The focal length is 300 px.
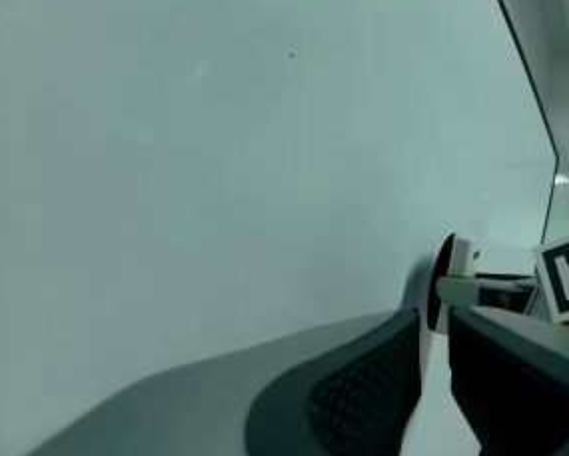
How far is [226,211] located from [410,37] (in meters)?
0.251

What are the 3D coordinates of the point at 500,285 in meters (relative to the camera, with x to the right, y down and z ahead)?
(0.177, 0.058, 0.217)

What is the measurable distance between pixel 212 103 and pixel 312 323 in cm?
18.8

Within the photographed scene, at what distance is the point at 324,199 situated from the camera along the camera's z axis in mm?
253

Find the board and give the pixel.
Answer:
[86,101]

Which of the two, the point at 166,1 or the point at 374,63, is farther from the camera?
the point at 374,63

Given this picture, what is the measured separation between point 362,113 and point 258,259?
0.496 ft

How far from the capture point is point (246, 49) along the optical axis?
0.651ft

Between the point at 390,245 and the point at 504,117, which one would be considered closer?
the point at 390,245

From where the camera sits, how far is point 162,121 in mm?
188

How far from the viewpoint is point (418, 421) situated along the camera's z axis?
37.7 centimetres

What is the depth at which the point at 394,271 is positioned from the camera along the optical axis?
31.2 cm

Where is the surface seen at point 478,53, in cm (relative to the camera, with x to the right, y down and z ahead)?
(26.4, -25.8, 32.8)

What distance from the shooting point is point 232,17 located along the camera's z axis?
18.8cm

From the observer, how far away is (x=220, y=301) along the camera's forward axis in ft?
0.748

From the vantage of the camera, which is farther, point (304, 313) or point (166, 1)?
point (304, 313)

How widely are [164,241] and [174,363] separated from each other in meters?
0.082

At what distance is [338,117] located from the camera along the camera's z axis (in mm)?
244
